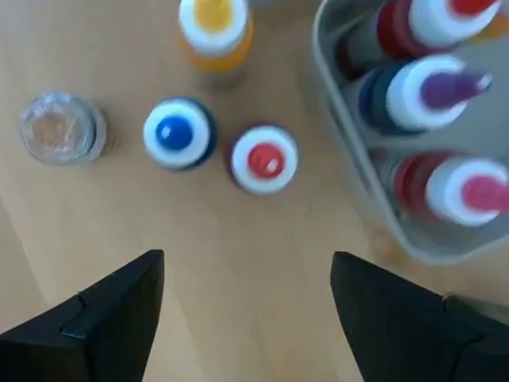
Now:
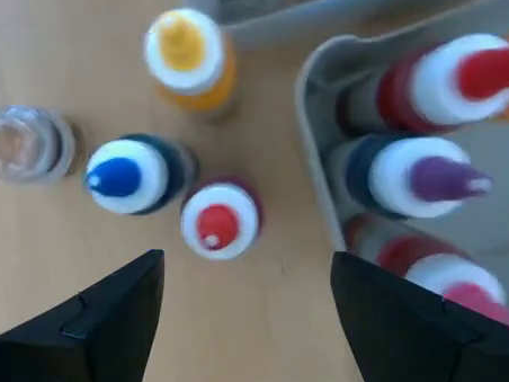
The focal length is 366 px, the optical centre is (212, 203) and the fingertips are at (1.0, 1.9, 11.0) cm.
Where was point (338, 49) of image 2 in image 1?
out of view
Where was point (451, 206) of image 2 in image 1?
[458, 113]
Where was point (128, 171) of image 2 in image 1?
[184, 126]
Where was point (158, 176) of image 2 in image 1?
[204, 130]
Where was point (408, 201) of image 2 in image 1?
[421, 116]
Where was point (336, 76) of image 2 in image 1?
[331, 27]
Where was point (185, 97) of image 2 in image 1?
[214, 60]
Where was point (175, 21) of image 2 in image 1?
out of view
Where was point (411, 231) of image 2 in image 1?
[424, 148]
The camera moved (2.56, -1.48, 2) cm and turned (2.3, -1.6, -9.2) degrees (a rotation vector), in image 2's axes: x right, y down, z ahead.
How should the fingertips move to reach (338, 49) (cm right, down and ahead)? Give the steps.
Match in image 1: out of view, so can't triangulate
Depth by eye ≈ 14.4 cm
Right of the camera = (x - centre x) × depth / focal length = (338 - 212) × 14.4 / 366 = 5.0 cm
Down from the camera = (y - centre y) × depth / focal length = (49 - 203) × 14.4 / 366 = -6.1 cm
Offset = (right, down, depth) - fingertips = (5.0, -6.1, 14.4) - (1.0, 1.9, 11.0) = (4.0, -8.0, 3.4) cm
Between the fingers? no
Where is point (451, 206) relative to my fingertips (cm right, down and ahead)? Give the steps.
Match in image 1: (458, 113)
Lens distortion: small
Corrected for the turn = (458, 113) rotated by (-2.3, 1.6, 9.2) degrees = (482, 168)
Disparity in y = 168 - 206 = -38 px
Pixels from centre = 168 - 203 = -35 px
Depth = (focal length × move down - pixels from centre × move ahead) / disparity = (366 × (-1.48) - (-35) × 2) / (-38) = (-541.68 - (-70)) / (-38) = -471.68 / (-38) = 12.4 cm
Right of the camera = (x - centre x) × depth / focal length = (451 - 212) × 12.4 / 366 = 8.1 cm
Down from the camera = (y - centre y) × depth / focal length = (206 - 203) × 12.4 / 366 = 0.1 cm
Offset = (right, down, depth) - fingertips = (8.1, 0.1, 12.4) - (1.0, 1.9, 11.0) = (7.1, -1.8, 1.4) cm
Between the fingers? no
